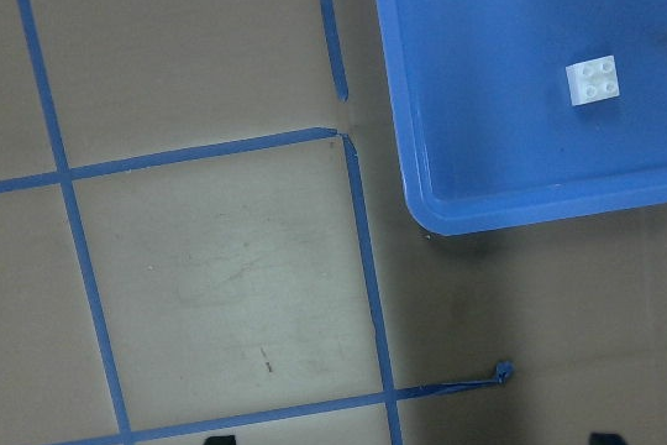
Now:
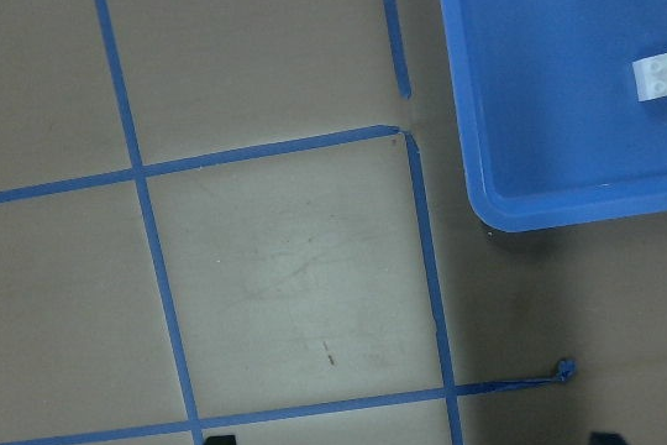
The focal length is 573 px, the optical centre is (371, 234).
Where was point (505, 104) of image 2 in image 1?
[442, 107]
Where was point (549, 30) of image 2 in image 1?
[484, 34]
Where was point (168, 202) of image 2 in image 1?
[96, 206]
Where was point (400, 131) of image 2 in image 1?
[338, 134]
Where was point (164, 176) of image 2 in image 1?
[92, 179]
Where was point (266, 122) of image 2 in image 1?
[199, 124]
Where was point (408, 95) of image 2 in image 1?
[345, 97]
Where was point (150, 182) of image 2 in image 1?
[76, 185]
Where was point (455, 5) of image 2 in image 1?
[390, 7]
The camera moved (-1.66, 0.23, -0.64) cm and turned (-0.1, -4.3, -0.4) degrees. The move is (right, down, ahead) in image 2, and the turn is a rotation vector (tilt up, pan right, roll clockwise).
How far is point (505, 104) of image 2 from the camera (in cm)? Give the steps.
Same point in image 1: (442, 107)
Lens distortion: small
With the camera's turn undone = (442, 107) rotated by (0.1, 4.3, 0.4) degrees = (487, 105)
Disparity in x = 487 - 505 = -18 px
Pixels from centre = 487 - 371 = 116 px
Depth = (focal length * move right - pixels from centre * move ahead) / disparity = (573 * (-1.66) - 116 * (-0.64)) / (-18) = (-951.18 - (-74.24)) / (-18) = -876.94 / (-18) = 48.7 cm
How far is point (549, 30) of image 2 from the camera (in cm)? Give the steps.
Same point in image 1: (484, 34)
Lens distortion: small
With the camera's turn undone = (484, 34) rotated by (0.1, 4.3, 0.4) degrees = (531, 30)
Disparity in x = 531 - 549 = -18 px
Pixels from centre = 531 - 371 = 160 px
Depth = (focal length * move right - pixels from centre * move ahead) / disparity = (573 * (-1.66) - 160 * (-0.64)) / (-18) = (-951.18 - (-102.4)) / (-18) = -848.78 / (-18) = 47.2 cm
